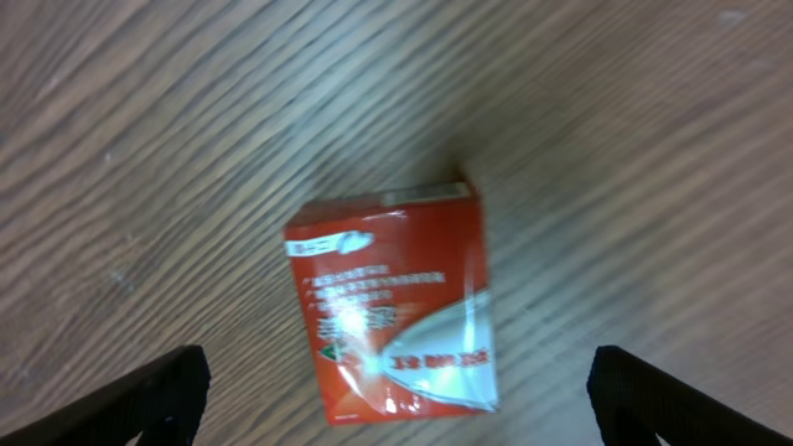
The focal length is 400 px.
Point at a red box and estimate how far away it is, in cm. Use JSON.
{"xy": [387, 248], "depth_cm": 14.2}
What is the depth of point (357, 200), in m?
0.161
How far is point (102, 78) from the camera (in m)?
0.159
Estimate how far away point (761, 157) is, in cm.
15.6
